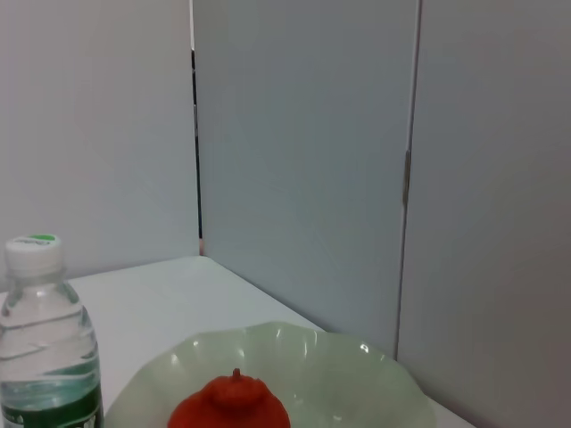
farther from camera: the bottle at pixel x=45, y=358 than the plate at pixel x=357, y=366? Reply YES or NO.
NO
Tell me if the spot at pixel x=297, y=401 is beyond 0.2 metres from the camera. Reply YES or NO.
YES
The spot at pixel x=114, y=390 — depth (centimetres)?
48.4 centimetres
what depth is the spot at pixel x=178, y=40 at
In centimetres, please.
73.9 centimetres
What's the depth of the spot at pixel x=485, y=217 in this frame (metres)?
0.406 metres
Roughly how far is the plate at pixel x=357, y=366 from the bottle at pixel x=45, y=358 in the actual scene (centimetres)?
23.4 centimetres
